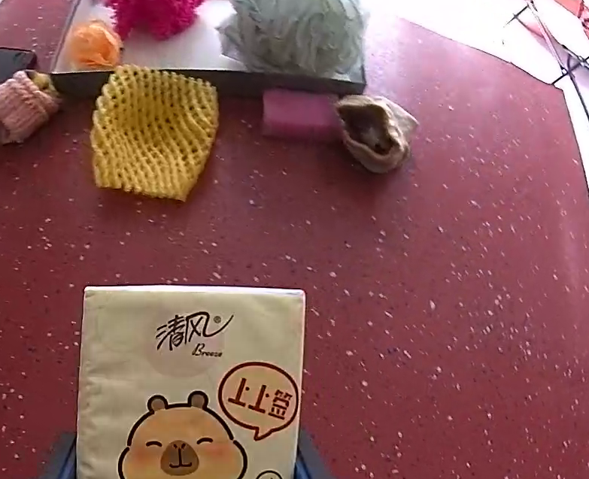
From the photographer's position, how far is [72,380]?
10.71 inches

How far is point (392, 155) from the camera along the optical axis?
36.5 centimetres

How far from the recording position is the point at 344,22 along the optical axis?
35.8 centimetres

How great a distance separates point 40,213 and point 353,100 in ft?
0.892

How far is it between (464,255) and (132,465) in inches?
13.82

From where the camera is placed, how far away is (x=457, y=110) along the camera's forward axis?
0.476 metres

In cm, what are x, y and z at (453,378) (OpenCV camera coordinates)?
(12.6, 9.9, 33.0)

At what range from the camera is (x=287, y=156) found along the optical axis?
394mm

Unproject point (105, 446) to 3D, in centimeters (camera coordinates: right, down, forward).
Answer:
(-4.1, 4.6, 8.9)

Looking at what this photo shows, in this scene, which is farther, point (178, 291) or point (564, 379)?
point (564, 379)

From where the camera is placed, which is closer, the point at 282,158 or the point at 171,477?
the point at 171,477

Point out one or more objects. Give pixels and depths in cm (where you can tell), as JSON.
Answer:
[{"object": "green mesh puff", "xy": [299, 15]}, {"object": "yellow foam net", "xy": [152, 135]}, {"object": "tissue pack", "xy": [189, 437], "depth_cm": 9.3}, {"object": "small orange puff", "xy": [95, 41], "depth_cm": 38.0}, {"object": "brown sock", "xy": [378, 129], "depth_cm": 37.1}, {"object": "pink sponge", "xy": [299, 113], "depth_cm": 39.4}]

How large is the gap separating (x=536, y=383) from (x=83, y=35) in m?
0.506

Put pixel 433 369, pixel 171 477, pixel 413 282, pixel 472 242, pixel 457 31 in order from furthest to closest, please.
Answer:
pixel 457 31, pixel 472 242, pixel 413 282, pixel 433 369, pixel 171 477

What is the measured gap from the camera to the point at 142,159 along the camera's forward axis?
1.153 feet

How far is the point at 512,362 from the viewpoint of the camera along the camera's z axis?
1.143ft

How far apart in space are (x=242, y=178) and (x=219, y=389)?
29.0 cm

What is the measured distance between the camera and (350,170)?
0.401 m
